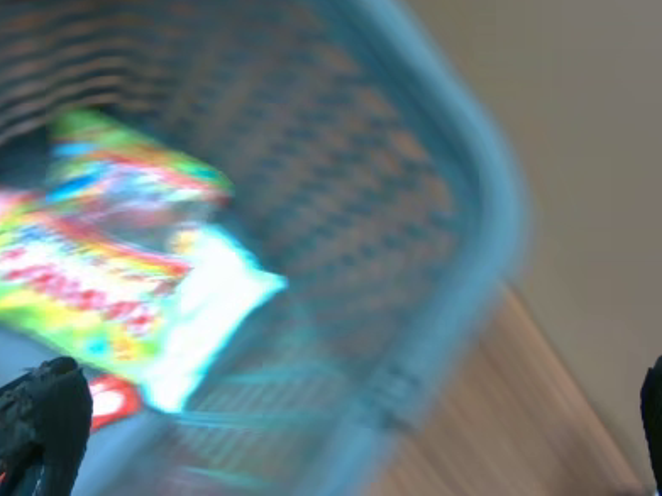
Operator: Find the true width of the gummy bag at (x=131, y=185). Answer in cm. Just the number.
Robot: 12
Operator: Calculate the distance from the basket at (x=180, y=5) to the gummy bag at (x=131, y=185). Answer in cm. Just the number.
Robot: 14
Operator: depth from camera for the basket at (x=180, y=5)
Answer in cm. Just the number.
Robot: 37
Operator: What distance separates the gummy bag at (x=131, y=185) from the camera? Answer in cm. Just the number.
Robot: 42
